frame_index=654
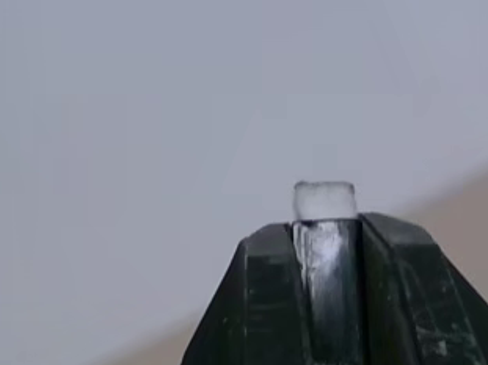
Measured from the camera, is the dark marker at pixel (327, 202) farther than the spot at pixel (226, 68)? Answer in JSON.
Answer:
{"result": false}
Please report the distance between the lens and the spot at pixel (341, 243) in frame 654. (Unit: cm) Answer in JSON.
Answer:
{"result_cm": 9.2}
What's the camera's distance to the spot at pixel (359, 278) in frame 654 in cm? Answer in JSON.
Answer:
{"result_cm": 9.1}
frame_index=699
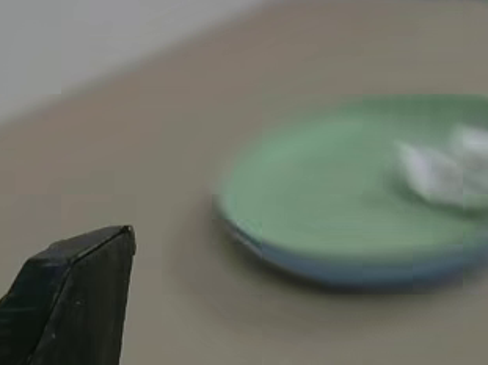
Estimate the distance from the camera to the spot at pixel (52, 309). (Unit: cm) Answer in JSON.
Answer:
{"result_cm": 7.0}
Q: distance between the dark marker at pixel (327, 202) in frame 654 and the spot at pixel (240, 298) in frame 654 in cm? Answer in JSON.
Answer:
{"result_cm": 2.9}
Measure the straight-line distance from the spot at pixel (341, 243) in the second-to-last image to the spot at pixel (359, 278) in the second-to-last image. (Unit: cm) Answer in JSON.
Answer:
{"result_cm": 0.6}
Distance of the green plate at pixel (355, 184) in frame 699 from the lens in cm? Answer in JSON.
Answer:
{"result_cm": 36.7}
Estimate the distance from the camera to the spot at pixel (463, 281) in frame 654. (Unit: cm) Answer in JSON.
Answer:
{"result_cm": 7.4}
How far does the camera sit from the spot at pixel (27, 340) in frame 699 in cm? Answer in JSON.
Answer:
{"result_cm": 6.6}
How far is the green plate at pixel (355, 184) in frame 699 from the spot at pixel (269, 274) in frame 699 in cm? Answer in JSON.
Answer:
{"result_cm": 9.0}
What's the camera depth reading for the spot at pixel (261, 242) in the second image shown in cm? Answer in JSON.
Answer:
{"result_cm": 31.1}
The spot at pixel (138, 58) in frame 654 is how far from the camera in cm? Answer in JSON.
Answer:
{"result_cm": 59.6}
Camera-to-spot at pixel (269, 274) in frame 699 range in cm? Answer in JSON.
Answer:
{"result_cm": 31.2}
